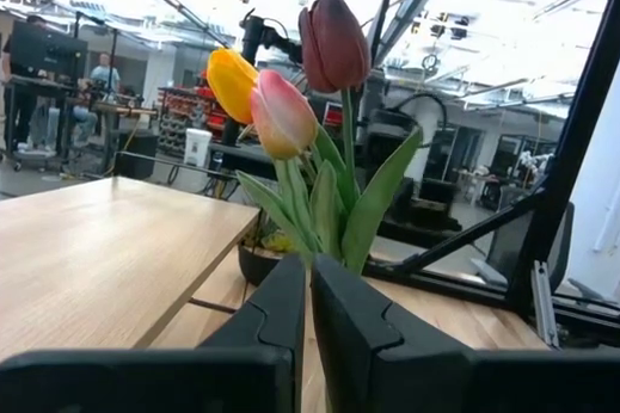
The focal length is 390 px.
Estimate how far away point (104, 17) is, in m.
4.109
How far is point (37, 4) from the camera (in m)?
4.119
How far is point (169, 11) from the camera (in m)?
4.065
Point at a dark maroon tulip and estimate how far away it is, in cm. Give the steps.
Position in the image: (335, 47)
Opposite edges: (302, 49), (362, 32)
Apparent span = sqrt((362 - 302)^2 + (49 - 32)^2) = 62 px
Real span ≈ 2.9 cm
Depth = focal length * real span / apparent span = 390 * 2.9 / 62 = 18.2 cm
